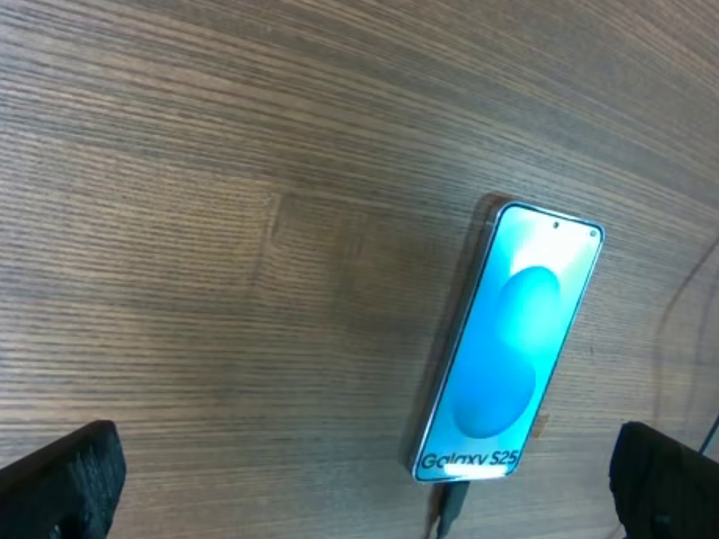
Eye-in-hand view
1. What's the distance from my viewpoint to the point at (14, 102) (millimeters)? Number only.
145
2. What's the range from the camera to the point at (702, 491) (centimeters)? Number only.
6.9
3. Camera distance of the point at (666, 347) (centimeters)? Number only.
31.7
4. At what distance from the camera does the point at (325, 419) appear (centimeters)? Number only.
22.4
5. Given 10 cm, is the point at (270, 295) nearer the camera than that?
no
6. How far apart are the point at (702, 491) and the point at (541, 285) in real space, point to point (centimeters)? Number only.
17.6
